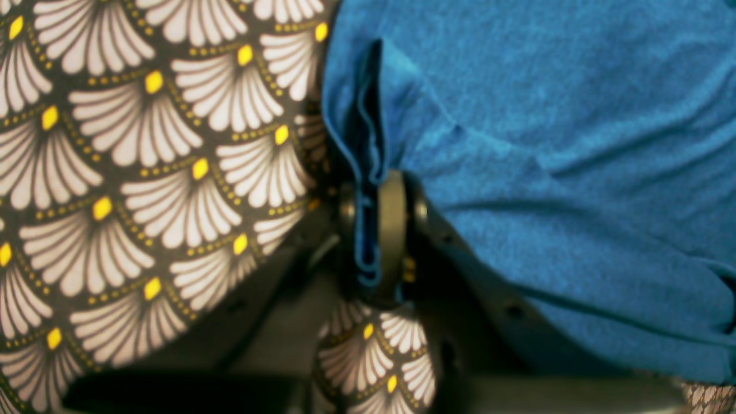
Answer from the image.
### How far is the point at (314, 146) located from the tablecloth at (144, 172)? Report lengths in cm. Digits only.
5.3

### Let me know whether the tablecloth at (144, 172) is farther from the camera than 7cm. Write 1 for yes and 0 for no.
1

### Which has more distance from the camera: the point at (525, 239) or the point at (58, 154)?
point at (525, 239)

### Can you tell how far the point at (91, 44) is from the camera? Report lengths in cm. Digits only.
8.6

